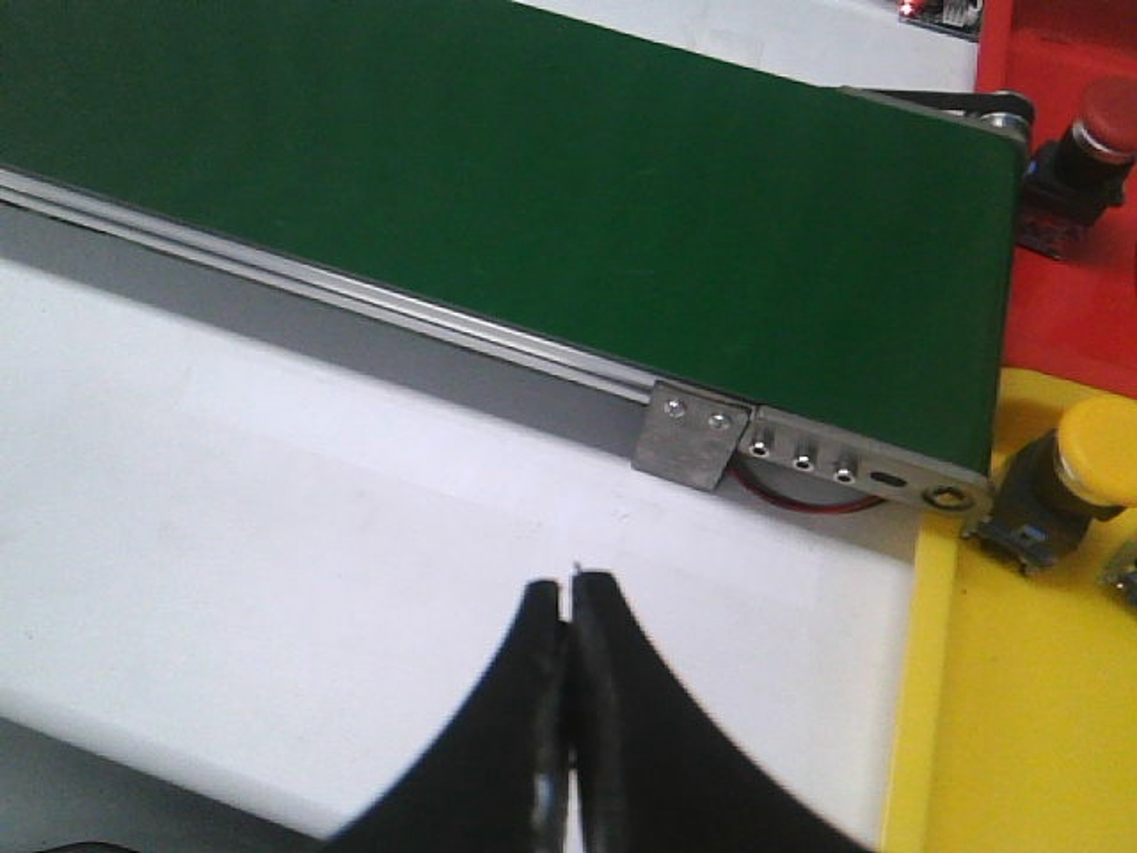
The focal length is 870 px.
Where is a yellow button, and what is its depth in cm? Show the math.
Location: (1088, 454)
Endpoints: (1095, 397), (1095, 505)
Size in pixels = 505 − 397 = 108 px
Real size ≈ 3.5 cm
Depth = focal length × real size ÷ size in pixels = 870 × 3.5 ÷ 108 = 28.2 cm
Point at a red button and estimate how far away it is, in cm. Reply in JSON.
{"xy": [1105, 116], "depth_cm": 34.5}
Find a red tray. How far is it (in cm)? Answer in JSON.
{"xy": [1066, 286], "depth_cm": 39.8}
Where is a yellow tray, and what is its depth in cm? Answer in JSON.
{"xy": [1013, 713], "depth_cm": 31.2}
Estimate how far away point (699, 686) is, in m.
0.313
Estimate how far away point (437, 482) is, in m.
0.344
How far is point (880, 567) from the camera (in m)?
0.336
